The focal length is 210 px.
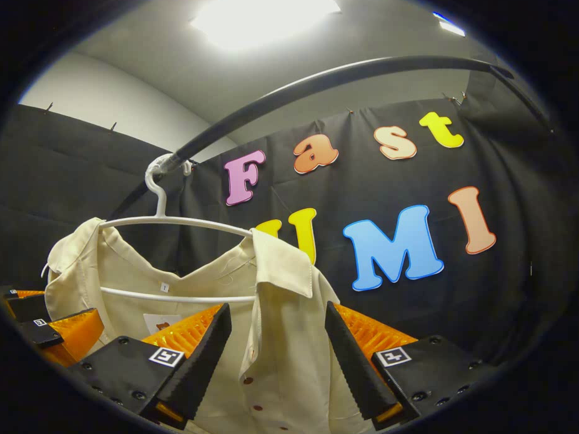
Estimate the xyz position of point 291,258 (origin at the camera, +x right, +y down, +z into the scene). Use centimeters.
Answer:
(0.2, 4.6, 19.2)

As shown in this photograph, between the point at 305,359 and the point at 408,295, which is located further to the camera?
the point at 408,295

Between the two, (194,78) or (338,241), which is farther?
(194,78)

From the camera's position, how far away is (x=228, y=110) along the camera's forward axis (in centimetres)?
239.5

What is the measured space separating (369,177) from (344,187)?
0.118 metres

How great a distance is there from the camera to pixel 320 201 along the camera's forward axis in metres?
0.833

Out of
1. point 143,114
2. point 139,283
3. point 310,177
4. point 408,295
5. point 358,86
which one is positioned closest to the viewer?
point 139,283

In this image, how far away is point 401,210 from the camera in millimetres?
666

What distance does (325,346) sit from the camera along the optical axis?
0.177 m

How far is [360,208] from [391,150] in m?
0.348

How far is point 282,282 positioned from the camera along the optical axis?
0.164m

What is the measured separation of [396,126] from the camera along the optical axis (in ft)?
2.620

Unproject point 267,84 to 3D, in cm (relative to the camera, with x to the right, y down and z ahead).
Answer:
(-25.7, -191.3, 200.9)

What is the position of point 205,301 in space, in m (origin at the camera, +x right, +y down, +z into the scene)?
(-0.084, 0.098, 0.174)

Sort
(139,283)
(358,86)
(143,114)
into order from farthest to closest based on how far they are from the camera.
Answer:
(358,86)
(143,114)
(139,283)

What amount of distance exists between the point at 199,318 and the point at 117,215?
0.361 metres

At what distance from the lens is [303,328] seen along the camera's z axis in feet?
0.577

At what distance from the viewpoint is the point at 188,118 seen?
2239 millimetres

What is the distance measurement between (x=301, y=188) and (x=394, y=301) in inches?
25.83

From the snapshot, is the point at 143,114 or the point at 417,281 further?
the point at 143,114

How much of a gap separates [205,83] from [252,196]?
7.108ft

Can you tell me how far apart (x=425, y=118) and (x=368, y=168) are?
0.520m

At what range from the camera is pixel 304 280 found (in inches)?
7.08
